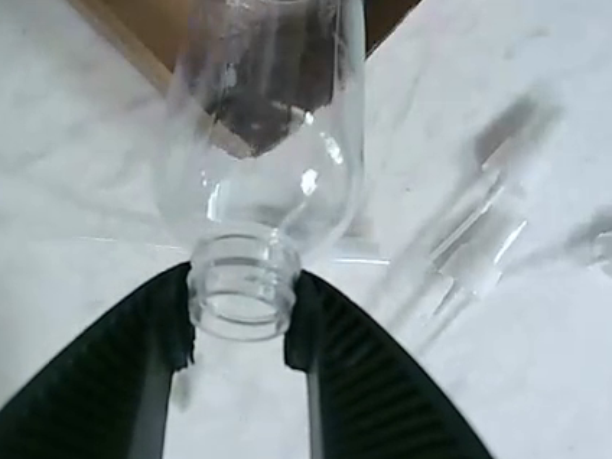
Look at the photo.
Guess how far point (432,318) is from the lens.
about 12.9 inches
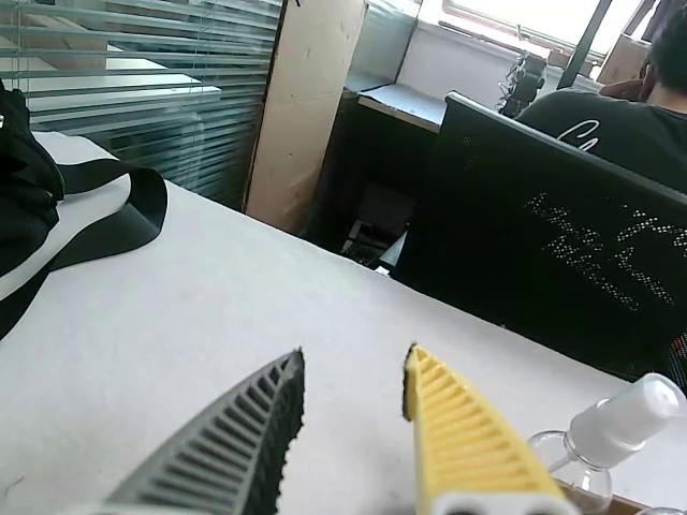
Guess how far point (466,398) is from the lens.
about 4.2 inches
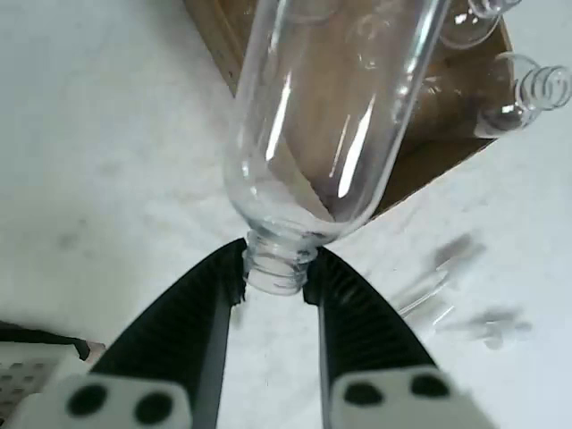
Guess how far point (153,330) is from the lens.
about 3.7 inches
